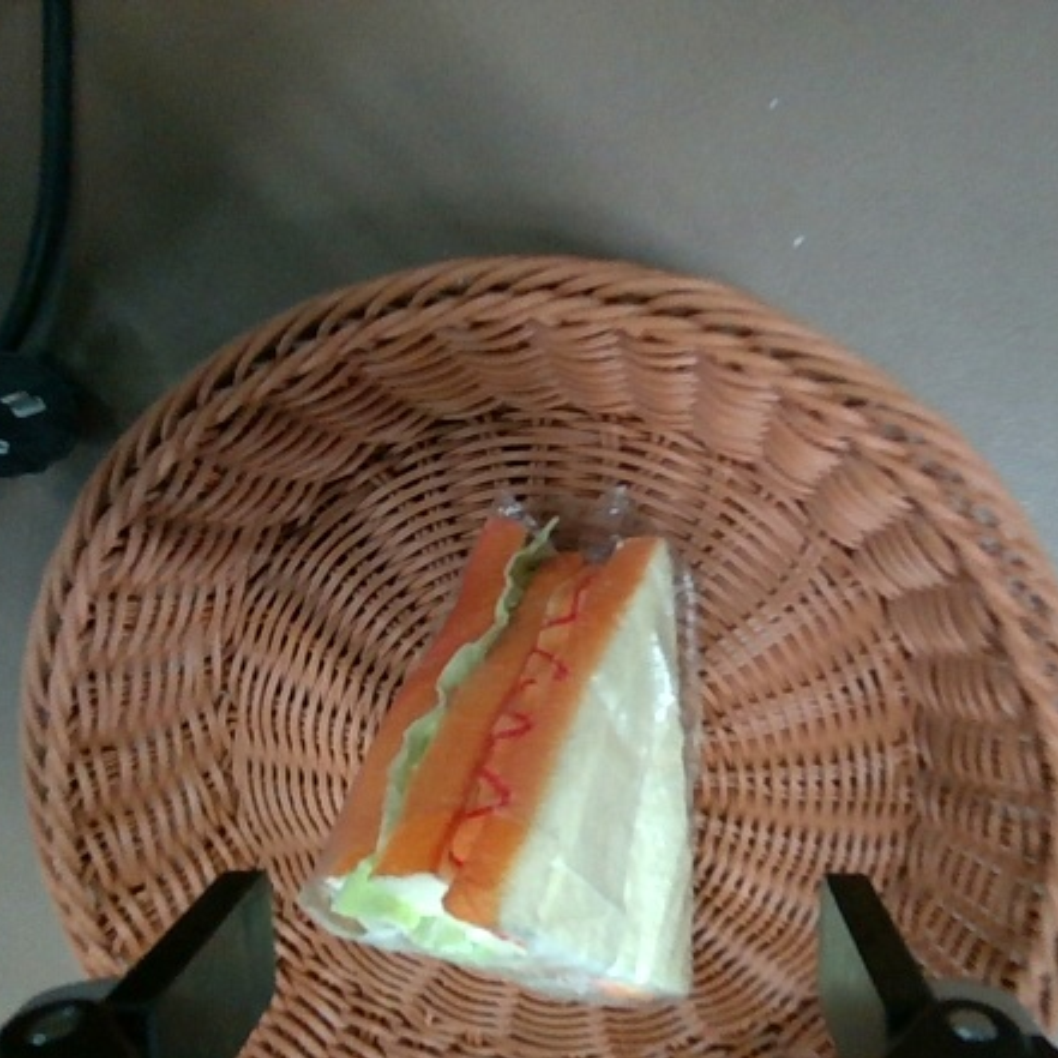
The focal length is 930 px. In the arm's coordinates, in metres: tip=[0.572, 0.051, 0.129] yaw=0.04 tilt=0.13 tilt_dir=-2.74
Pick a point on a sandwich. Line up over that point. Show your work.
Sandwich: pixel (512, 828)
Where the gripper would land: (574, 829)
Gap right in the image ≈ -0.010 m
Gap up in the image ≈ 0.005 m
Image right, in the arm's axes = (cos(yaw), sin(yaw)) = (cos(0.04), sin(0.04)) = (0.999, 0.040)
Image up, in the arm's axes = (-sin(yaw), cos(yaw)) = (-0.040, 0.999)
Move = gap right × image right + gap up × image up = -0.010 × (0.999, 0.040) + 0.005 × (-0.040, 0.999) = (-0.010, 0.005) m
Target = tip + move = (0.572, 0.051) + (-0.010, 0.005) = (0.562, 0.056) m
Distance to move = √((-0.010)² + 0.005²) = 0.011 m
Lined up to begin with (within 0.02 m)? 0.011 < 0.02, so yes
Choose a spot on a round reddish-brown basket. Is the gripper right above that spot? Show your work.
Round reddish-brown basket: pixel (257, 562)
Where the gripper would land: (574, 829)
Gap right in the image ≈ -0.113 m
Gap up in the image ≈ 0.036 m
Image right, in the arm's axes = (cos(yaw), sin(yaw)) = (cos(0.04), sin(0.04)) = (0.999, 0.040)
Image up, in the arm's axes = (-sin(yaw), cos(yaw)) = (-0.040, 0.999)
Move = gap right × image right + gap up × image up = -0.113 × (0.999, 0.040) + 0.036 × (-0.040, 0.999) = (-0.114, 0.031) m
Target = tip + move = (0.572, 0.051) + (-0.114, 0.031) = (0.458, 0.082) m
Distance to move = √((-0.114)² + 0.031²) = 0.118 m
Lined up (within 0.02 m)? 0.118 ≥ 0.02, so no
